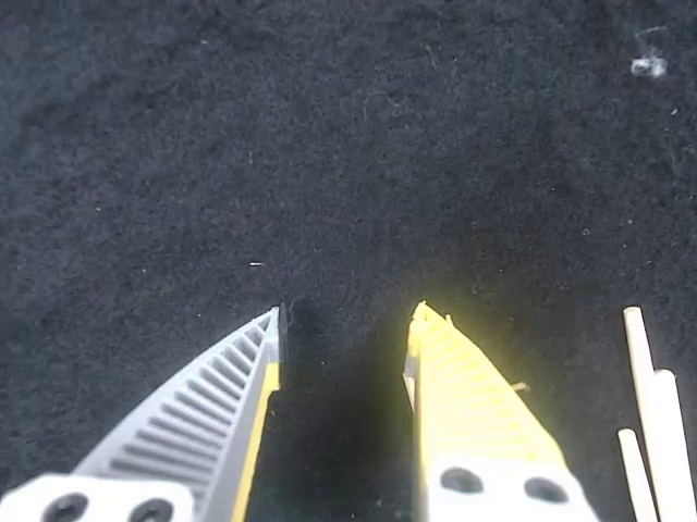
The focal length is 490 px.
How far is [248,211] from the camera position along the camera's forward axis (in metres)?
0.125

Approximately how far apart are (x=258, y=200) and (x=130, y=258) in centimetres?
3.4

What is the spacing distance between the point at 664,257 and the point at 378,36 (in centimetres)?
10.3

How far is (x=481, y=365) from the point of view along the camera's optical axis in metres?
0.105

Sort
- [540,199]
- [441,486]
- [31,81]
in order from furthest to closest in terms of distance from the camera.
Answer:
[540,199] > [31,81] > [441,486]

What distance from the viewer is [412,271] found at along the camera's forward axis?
0.133m

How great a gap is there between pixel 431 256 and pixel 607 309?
0.183 feet

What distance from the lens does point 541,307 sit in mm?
141

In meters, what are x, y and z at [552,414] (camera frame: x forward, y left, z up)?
(0.146, -0.064, -0.047)

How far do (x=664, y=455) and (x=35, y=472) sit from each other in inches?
7.15

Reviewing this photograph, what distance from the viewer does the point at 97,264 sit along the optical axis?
12.1 centimetres

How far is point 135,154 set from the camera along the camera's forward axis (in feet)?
0.390

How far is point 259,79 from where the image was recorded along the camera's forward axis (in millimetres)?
121

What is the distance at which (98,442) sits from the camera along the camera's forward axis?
0.415 ft

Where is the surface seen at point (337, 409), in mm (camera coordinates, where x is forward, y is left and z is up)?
(135, 0, -42)

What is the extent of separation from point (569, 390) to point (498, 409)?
6.6cm

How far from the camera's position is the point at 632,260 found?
143 mm

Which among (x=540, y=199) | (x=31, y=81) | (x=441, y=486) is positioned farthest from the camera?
(x=540, y=199)

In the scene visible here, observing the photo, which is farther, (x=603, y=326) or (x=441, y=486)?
(x=603, y=326)

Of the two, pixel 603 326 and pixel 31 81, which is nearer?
pixel 31 81

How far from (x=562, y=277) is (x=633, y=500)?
7.9 cm

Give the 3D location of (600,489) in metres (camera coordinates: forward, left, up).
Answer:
(0.153, -0.082, -0.073)

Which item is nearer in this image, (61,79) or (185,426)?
(185,426)
